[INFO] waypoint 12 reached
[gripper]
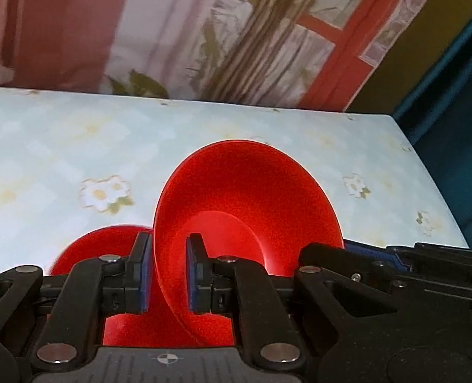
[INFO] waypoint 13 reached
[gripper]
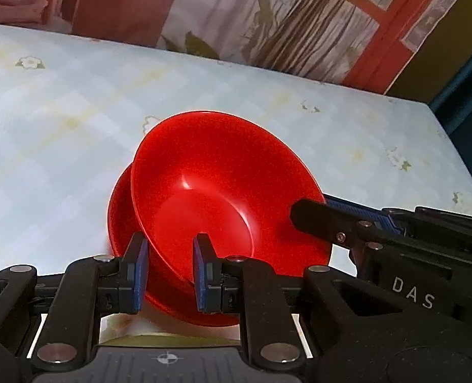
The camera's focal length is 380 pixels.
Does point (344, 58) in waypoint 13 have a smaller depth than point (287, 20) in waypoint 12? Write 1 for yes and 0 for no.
0
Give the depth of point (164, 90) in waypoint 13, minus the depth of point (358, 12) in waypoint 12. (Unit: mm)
-101 millimeters
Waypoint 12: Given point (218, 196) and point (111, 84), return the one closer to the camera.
point (218, 196)
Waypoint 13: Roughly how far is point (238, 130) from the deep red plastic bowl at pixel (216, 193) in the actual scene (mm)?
approx. 42 millimeters
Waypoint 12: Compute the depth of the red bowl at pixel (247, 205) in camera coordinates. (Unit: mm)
approx. 233 millimeters
